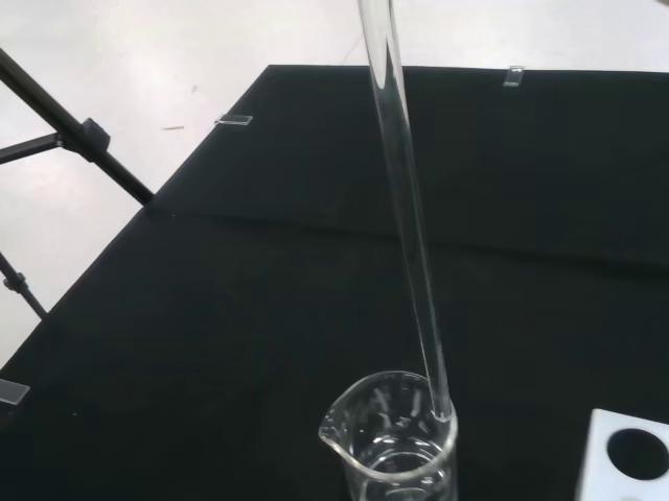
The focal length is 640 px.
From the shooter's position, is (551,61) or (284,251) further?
(551,61)

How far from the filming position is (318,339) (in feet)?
1.708

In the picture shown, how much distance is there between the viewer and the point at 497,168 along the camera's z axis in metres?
0.659

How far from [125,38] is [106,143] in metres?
2.127

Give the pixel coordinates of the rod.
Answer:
(411, 218)

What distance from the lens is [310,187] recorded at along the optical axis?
2.242ft

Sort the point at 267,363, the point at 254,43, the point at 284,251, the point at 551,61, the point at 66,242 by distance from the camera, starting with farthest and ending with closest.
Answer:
1. the point at 254,43
2. the point at 551,61
3. the point at 66,242
4. the point at 284,251
5. the point at 267,363

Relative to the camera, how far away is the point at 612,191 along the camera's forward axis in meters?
0.606

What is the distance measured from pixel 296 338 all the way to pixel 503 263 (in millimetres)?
190

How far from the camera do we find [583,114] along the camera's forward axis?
0.710 metres

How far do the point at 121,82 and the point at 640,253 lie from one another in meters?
2.262

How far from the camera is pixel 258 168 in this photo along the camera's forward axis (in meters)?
0.724

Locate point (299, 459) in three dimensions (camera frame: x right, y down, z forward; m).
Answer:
(-0.026, 0.144, 0.442)

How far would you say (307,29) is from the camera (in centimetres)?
255.4

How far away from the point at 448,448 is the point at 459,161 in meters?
0.408

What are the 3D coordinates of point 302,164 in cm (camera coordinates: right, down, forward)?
(-3.9, -9.8, 71.8)

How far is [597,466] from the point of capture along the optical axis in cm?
32.6

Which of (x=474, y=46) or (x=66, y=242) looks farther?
(x=474, y=46)
